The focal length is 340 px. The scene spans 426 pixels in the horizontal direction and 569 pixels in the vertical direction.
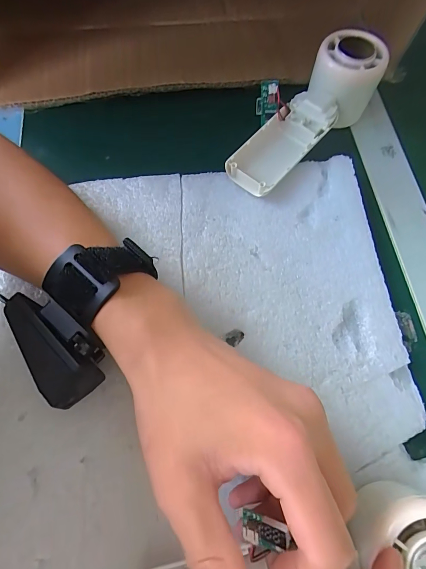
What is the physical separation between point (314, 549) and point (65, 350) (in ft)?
0.484

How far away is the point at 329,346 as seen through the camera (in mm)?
229

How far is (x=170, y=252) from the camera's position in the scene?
248 mm

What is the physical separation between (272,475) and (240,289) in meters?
0.136

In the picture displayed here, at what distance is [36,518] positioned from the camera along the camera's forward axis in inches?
7.35

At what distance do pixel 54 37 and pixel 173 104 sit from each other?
0.489ft

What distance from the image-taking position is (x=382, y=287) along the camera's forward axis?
244mm

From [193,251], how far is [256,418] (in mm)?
145

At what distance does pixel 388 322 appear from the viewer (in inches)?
9.18

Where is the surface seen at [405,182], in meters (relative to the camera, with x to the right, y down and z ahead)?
(0.168, -0.090, 0.294)

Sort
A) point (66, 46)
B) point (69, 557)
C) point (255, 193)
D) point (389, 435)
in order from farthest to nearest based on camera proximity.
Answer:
1. point (66, 46)
2. point (255, 193)
3. point (389, 435)
4. point (69, 557)

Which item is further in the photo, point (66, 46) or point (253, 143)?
point (66, 46)

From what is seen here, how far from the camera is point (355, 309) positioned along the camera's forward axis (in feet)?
0.785

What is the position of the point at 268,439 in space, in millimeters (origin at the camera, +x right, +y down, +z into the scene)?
(20, 57, 123)

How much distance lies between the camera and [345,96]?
28.1cm

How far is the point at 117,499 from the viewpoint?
0.193m

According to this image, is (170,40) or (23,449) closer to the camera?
(23,449)

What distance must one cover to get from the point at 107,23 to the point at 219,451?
1.378 feet

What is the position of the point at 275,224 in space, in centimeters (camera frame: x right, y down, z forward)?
(4.9, -4.6, 26.0)

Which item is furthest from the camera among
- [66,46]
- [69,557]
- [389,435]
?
[66,46]

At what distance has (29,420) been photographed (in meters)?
0.204

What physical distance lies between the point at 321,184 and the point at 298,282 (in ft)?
0.287

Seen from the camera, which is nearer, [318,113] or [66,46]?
[318,113]
